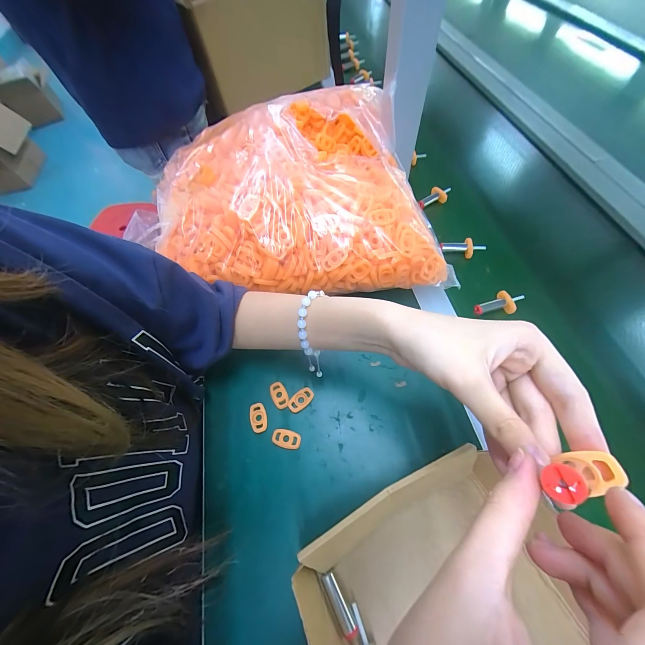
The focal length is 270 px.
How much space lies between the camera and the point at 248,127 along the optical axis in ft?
1.116

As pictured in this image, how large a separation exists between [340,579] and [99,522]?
0.206 m

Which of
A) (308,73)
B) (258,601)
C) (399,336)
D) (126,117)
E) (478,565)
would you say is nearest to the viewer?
(478,565)

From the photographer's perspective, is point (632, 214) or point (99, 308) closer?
point (99, 308)

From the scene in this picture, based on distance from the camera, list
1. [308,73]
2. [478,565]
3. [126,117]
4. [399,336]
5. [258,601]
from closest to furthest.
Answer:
[478,565] → [399,336] → [258,601] → [126,117] → [308,73]

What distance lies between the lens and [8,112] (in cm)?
151.4

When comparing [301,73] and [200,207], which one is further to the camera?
[301,73]

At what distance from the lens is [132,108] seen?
47.4cm

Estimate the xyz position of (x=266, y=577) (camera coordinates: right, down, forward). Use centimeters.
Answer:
(-5.3, 23.8, 25.5)

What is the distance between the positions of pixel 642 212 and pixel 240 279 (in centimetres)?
74.6

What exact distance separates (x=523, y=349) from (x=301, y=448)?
0.782 ft

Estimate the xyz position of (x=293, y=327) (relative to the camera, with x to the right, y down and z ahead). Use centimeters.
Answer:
(-3.0, 0.5, 28.8)

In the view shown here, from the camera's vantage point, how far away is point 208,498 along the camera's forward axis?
0.283 meters

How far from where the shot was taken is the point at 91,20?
38.8cm

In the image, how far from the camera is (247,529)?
10.65 inches

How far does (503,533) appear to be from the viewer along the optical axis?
4.23 inches

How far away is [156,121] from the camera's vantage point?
0.492 metres

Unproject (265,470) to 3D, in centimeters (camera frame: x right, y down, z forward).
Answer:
(-6.3, 16.2, 29.9)

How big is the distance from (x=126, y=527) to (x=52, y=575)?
0.071 m

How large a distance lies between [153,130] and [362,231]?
473 millimetres

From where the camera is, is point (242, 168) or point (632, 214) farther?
point (632, 214)

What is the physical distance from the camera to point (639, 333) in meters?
0.759

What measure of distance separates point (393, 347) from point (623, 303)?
97.3 cm
